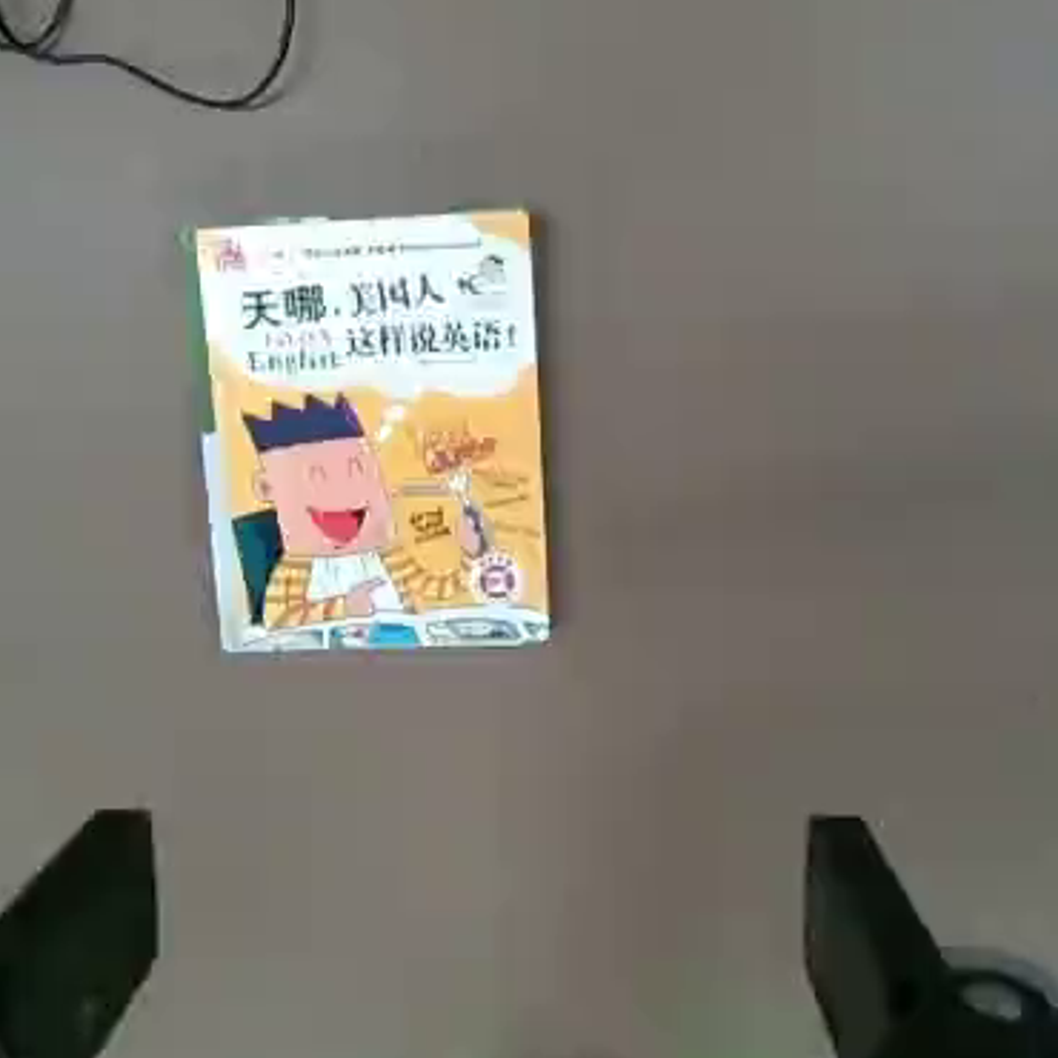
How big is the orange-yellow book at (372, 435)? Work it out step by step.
Physical size ≈ 23.4 cm
Opposite edges: (363, 221), (382, 647)
Size in pixels = √((382 - 363)² + (647 - 221)²) = 426 px
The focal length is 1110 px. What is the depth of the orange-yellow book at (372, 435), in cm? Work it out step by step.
Depth = focal length × physical size / size in pixels = 1110 × 23.4 / 426 = 61.0 cm
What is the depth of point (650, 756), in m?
0.666
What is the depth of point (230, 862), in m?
0.681
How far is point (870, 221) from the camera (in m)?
0.602
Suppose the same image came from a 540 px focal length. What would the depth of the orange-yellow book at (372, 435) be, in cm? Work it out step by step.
Depth = focal length × physical size / size in pixels = 540 × 23.4 / 426 = 29.7 cm
